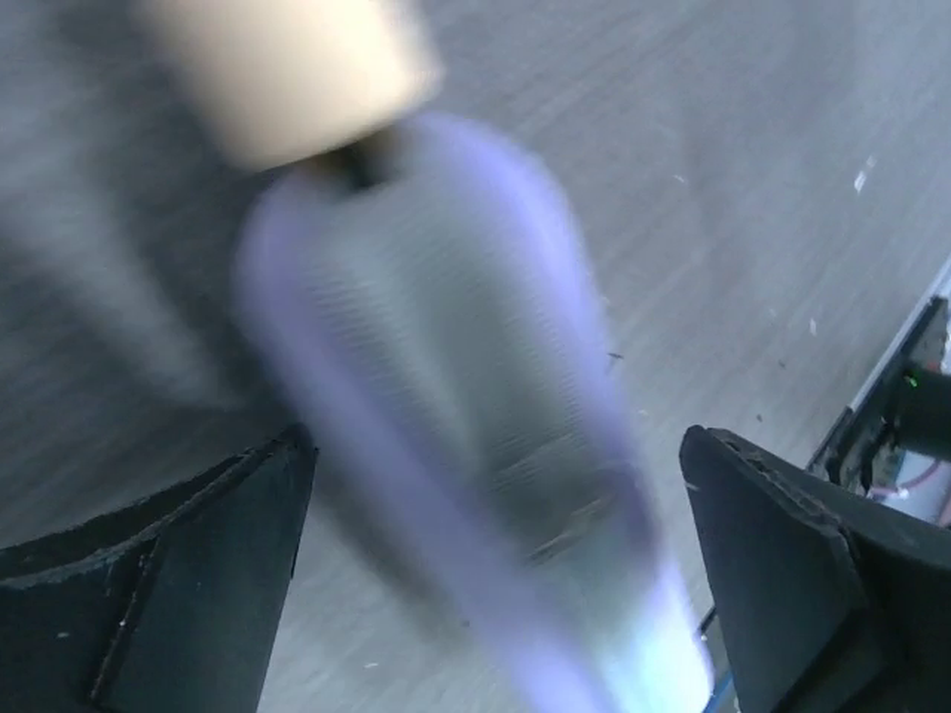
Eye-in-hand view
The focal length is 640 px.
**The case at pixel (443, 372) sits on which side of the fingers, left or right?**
Left, as far as I can tell.

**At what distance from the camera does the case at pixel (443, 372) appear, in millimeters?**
The camera is 116 millimetres from the case at pixel (443, 372).

